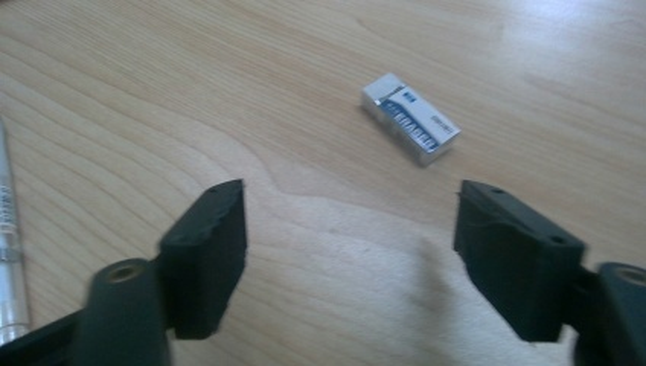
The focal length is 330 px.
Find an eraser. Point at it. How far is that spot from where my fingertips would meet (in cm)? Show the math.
Where the fingertips would meet: at (348, 208), depth: about 11.2 cm
Eraser: at (410, 118), depth: about 13.7 cm
Ahead = object depth - fingertip depth = 13.7 - 11.2 = 2.5 cm
Right of the fingertips: about 2.8 cm
Down from the fingertips: about -3.5 cm
Total distance = sqrt(ahead^2 + right^2 + down^2) = sqrt(2.5^2 + 2.8^2 + (-3.5)^2) = 5.1 cm
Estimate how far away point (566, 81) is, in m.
0.156
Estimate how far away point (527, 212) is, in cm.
7.5
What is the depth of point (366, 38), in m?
0.177
